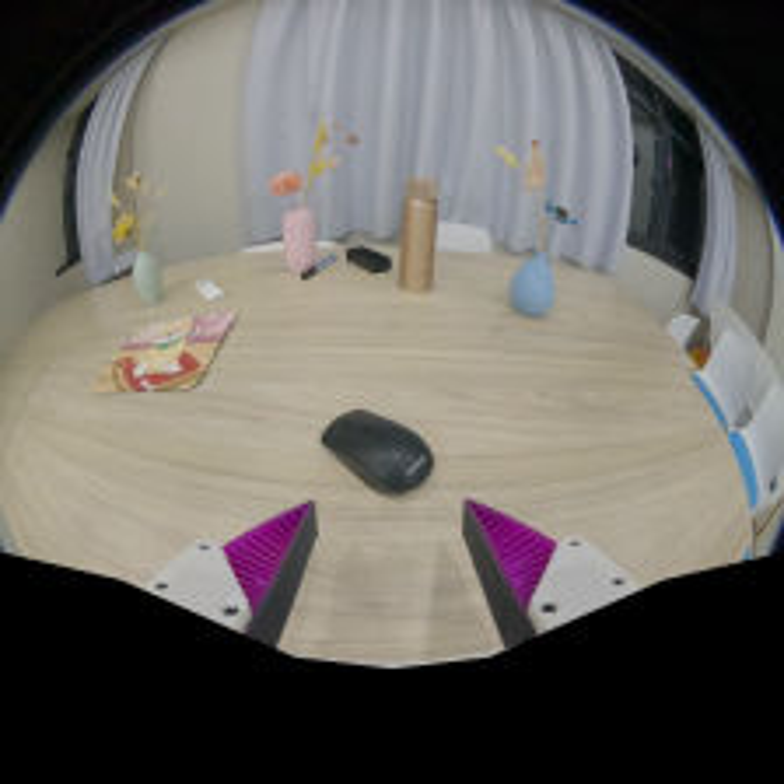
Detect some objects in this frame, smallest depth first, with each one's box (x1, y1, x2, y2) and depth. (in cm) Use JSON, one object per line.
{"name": "black computer mouse", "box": [322, 410, 434, 494], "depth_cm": 25.4}
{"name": "illustrated booklet", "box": [94, 312, 238, 392], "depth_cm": 38.6}
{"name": "gold bottle", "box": [399, 178, 438, 290], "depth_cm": 43.7}
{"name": "pale green vase", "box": [133, 252, 161, 304], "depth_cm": 45.7}
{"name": "blue vase", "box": [511, 252, 553, 318], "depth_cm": 47.0}
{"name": "pink vase", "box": [284, 206, 315, 273], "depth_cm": 54.3}
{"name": "small white card", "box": [192, 280, 224, 301], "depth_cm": 55.6}
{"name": "black case", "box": [346, 248, 392, 273], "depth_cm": 61.9}
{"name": "white chair", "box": [438, 220, 494, 256], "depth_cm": 109.3}

